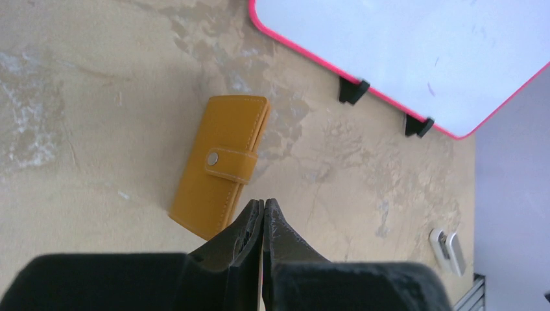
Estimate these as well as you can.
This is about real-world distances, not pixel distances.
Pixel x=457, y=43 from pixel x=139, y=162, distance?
14.5 inches
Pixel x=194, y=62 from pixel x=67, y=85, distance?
3.7 inches
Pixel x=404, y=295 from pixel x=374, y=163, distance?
15.2 inches
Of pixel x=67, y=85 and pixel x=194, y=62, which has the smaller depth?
pixel x=67, y=85
